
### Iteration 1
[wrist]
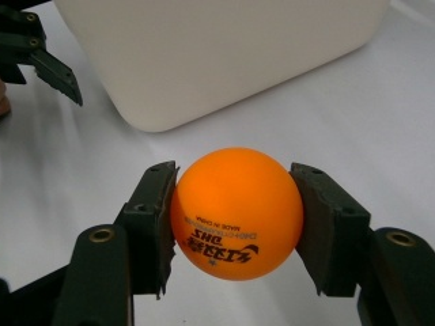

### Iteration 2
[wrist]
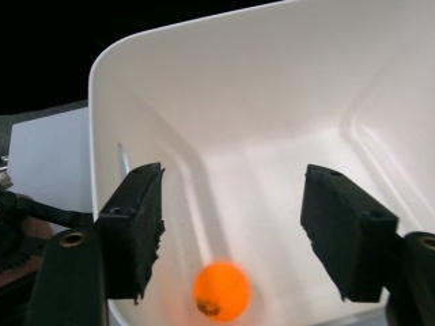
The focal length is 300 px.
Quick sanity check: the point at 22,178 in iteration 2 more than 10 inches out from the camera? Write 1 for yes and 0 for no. 1

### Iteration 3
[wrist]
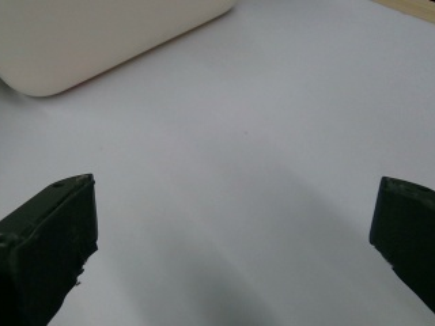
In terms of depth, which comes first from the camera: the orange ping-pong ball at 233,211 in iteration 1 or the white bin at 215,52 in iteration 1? the orange ping-pong ball
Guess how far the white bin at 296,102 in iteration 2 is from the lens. approx. 11.2 inches
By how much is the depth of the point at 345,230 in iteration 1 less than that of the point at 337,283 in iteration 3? 3.6 inches
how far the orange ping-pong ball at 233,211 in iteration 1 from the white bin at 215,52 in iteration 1 approx. 6.0 inches
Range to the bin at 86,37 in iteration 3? approx. 8.7 inches
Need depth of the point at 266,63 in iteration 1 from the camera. approx. 8.8 inches
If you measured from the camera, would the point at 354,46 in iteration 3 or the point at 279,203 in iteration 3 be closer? the point at 279,203 in iteration 3
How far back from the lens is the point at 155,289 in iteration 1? approx. 2.5 inches
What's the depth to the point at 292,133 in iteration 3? approx. 8.5 inches
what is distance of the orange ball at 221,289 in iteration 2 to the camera approx. 9.2 inches
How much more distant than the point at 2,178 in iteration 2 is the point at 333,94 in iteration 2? approx. 4.4 inches
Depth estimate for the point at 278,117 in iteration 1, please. approx. 9.8 inches
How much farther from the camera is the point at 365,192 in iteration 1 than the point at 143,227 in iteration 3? 1.3 inches
